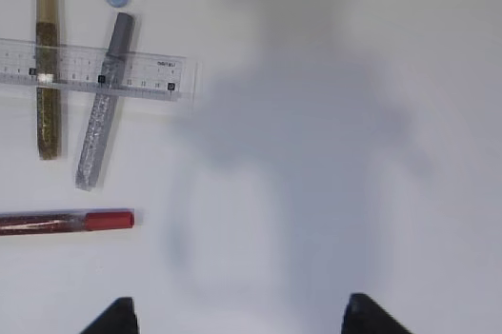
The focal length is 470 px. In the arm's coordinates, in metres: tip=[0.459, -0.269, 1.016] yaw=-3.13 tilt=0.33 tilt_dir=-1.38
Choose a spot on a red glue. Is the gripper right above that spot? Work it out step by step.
Red glue: at (46, 222)
Going straight down, the gripper lands at: (252, 213)
Offset right in the image ≈ -0.151 m
Offset up in the image ≈ -0.005 m
Image right, in the arm's axes = (cos(yaw), sin(yaw)) = (cos(-3.13), sin(-3.13)) = (-1.000, -0.012)
Image up, in the arm's axes = (-sin(yaw), cos(yaw)) = (0.012, -1.000)
Move = offset right · image right + offset up · image up = -0.151 · (-1.000, -0.012) + (-0.005) · (0.012, -1.000) = (0.151, 0.007) m
Goal = tip + move = (0.459, -0.269) + (0.151, 0.007) = (0.610, -0.262) m
Distance to move = √(0.151² + 0.007²) = 0.151 m
Lined up (within 0.02 m)? 0.151 ≥ 0.02, so no
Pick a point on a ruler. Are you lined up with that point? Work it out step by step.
Ruler: at (75, 67)
Going straight down, the gripper lands at: (252, 213)
Offset right in the image ≈ -0.130 m
Offset up in the image ≈ 0.108 m
Image right, in the arm's axes = (cos(yaw), sin(yaw)) = (cos(-3.13), sin(-3.13)) = (-1.000, -0.012)
Image up, in the arm's axes = (-sin(yaw), cos(yaw)) = (0.012, -1.000)
Move = offset right · image right + offset up · image up = -0.130 · (-1.000, -0.012) + 0.108 · (0.012, -1.000) = (0.131, -0.106) m
Goal = tip + move = (0.459, -0.269) + (0.131, -0.106) = (0.590, -0.375) m
Distance to move = √(0.131² + (-0.106)²) = 0.169 m
Lined up (within 0.02 m)? 0.169 ≥ 0.02, so no
